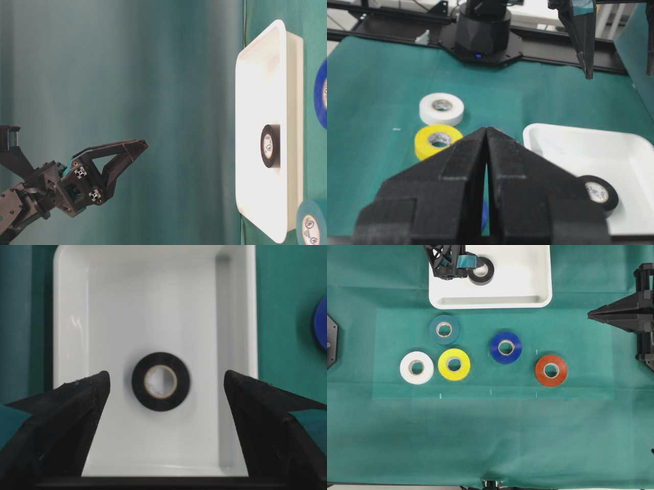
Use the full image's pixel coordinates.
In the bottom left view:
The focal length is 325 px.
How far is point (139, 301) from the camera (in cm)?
38.4
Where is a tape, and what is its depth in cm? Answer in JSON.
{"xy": [161, 381], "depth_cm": 37.5}
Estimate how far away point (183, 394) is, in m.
0.35
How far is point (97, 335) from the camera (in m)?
0.39
